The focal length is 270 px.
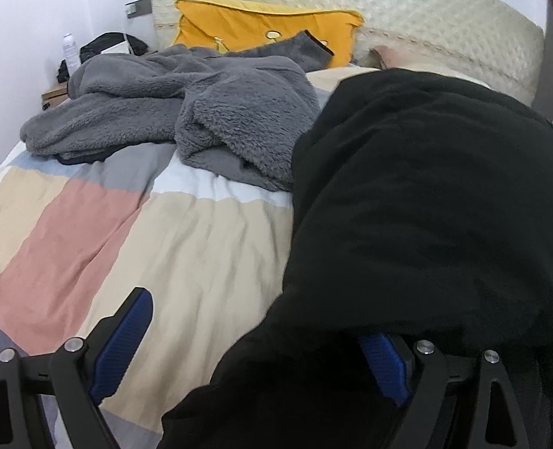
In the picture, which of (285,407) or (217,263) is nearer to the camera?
(285,407)

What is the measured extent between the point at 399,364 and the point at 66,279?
0.284 m

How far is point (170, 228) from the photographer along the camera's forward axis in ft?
0.867

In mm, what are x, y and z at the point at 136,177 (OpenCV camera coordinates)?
(-186, -63, 317)

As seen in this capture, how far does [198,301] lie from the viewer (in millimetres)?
207

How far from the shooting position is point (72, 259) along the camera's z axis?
22.4 cm

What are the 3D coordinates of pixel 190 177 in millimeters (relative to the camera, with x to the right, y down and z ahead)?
(-109, -60, 321)

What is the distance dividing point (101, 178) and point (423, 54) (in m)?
1.063

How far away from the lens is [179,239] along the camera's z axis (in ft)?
0.835

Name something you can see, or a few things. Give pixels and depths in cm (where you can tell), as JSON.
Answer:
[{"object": "yellow pillow", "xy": [265, 30], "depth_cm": 69.1}, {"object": "grey fleece garment", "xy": [174, 114], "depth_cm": 35.4}, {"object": "black padded jacket", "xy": [432, 209]}, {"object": "patchwork duvet", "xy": [182, 252], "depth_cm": 24.3}]

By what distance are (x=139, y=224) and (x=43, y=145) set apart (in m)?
0.310

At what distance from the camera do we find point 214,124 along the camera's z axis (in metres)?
0.301

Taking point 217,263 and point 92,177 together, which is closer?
point 217,263

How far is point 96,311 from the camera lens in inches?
7.22

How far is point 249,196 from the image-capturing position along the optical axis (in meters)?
0.300

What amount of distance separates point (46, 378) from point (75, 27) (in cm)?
153.7

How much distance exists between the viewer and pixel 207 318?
196 millimetres

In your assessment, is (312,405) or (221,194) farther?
(221,194)
